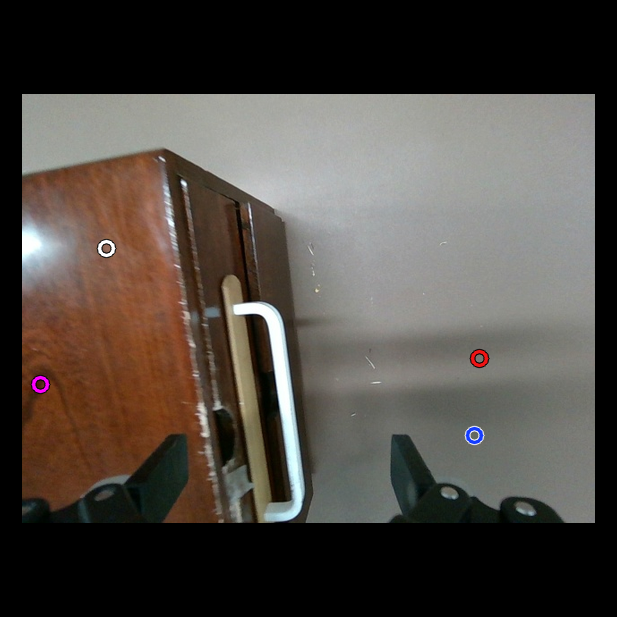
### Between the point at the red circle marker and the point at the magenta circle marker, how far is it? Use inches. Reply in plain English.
It's about 15.0in.

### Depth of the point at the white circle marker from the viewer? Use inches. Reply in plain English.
Somewhere near 7.6in.

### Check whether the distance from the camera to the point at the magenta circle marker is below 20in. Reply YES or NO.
YES

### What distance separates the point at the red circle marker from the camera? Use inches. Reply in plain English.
14.5in.

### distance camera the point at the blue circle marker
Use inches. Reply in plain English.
I'd estimate 15.0in.

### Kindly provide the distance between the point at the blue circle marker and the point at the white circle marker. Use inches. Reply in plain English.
Close to 15.4in.

